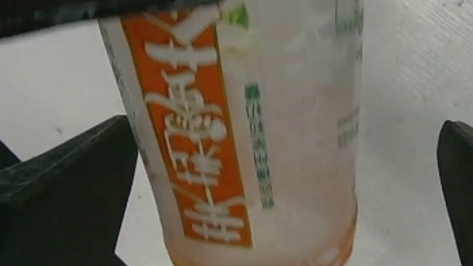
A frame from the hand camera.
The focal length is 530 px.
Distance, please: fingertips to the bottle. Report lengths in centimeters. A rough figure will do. 4cm
